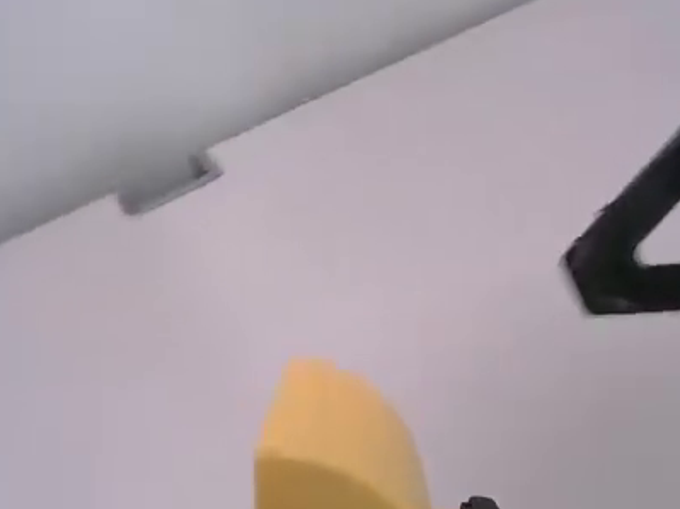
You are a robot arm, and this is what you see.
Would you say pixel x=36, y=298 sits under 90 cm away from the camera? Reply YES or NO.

YES

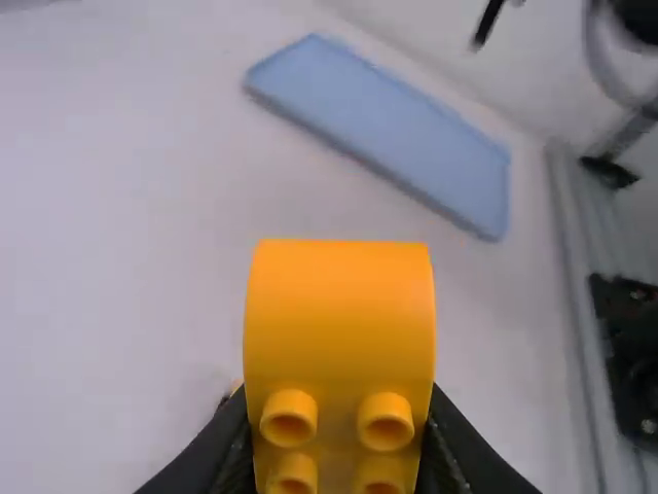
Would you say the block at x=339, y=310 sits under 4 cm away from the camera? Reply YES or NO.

NO

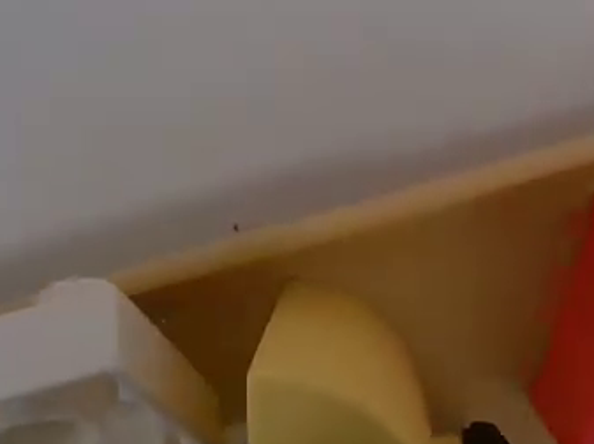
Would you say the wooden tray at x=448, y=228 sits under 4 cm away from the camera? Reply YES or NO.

NO

